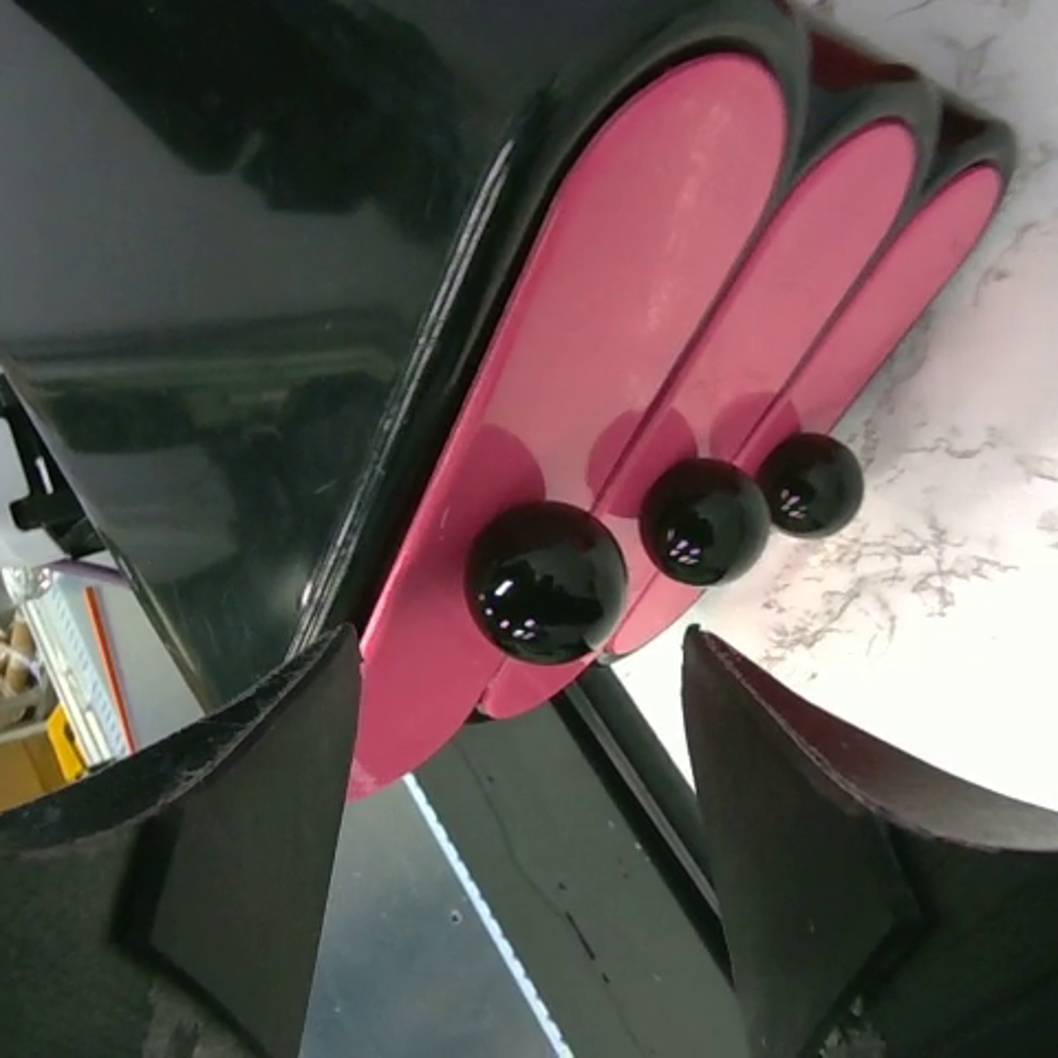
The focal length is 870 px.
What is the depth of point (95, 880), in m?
0.060
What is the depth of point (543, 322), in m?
0.130
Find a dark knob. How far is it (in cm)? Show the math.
Pixel: (545, 578)
Edge pixels: (547, 503), (547, 664)
Apparent span = 664 - 503 = 161 px
True span ≈ 2.9 cm
Distance from the camera = focal length × true span / apparent span = 870 × 2.9 / 161 = 15.7 cm
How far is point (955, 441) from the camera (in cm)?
25.1
